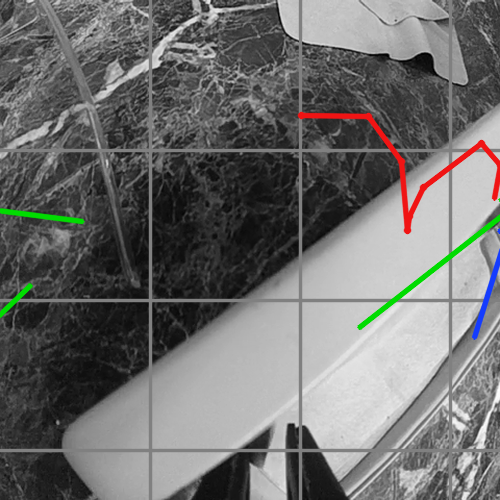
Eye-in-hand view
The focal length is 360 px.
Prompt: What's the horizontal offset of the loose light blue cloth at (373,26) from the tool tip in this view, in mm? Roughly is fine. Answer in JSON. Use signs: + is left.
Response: {"left_mm": -62}

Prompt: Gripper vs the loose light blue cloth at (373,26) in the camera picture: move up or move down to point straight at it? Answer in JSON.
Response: {"answer": "up"}

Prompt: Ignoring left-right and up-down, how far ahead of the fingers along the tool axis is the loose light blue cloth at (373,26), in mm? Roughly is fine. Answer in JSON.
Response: {"answer_mm": 147}

